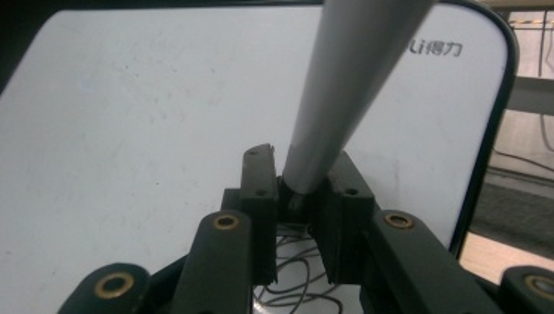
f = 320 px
What distance separates the surface at <104, 241> from the surface at <539, 51>? [inches]

71.3

What is the depth separation between the surface at <104, 241> and the surface at <513, 107>, the farther of the two? [inches]

46.5

How far away from the viewer does the grey marker pen near <354, 70> sit? [inches]

1.8

Depth to the surface at <277, 106>, please. [inches]

5.6

Depth to the surface at <409, 235>, please. [inches]

2.7

Is the surface at <528, 177> less than 70 inches out from the lens? (yes/no)

yes

Between the surface at <539, 51> and the surface at <367, 264>, which is nearer the lens?

surface at <367, 264>

For the log: distance between the surface at <513, 107> and the grey marker pen near <354, 70>? [inches]

63.7

